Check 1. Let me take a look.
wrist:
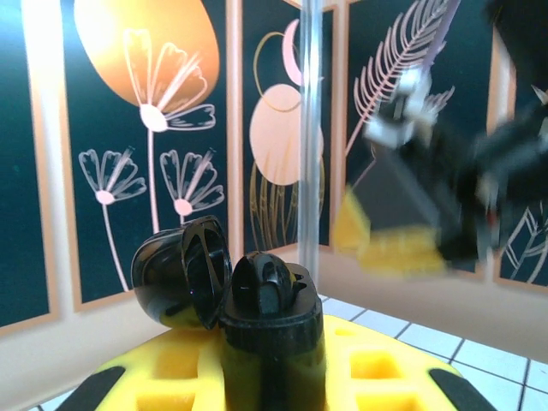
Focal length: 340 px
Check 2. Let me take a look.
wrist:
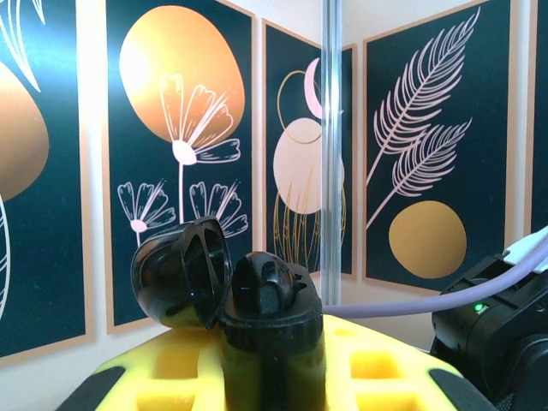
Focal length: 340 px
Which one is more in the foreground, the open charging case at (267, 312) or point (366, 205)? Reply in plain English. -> The open charging case at (267, 312) is closer to the camera.
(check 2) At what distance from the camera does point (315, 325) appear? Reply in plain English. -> Somewhere near 6.3 centimetres.
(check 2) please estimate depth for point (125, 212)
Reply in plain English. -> About 57.0 centimetres.
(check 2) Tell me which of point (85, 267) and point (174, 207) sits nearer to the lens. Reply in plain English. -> It looks like point (85, 267) is nearer.
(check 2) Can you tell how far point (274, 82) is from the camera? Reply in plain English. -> Its depth is about 80.5 centimetres.
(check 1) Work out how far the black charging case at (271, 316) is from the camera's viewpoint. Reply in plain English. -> Maybe 6.2 centimetres.
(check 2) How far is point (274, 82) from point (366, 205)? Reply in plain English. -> Just about 38.7 centimetres.
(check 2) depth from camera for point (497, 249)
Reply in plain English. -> It's roughly 68.0 centimetres from the lens.
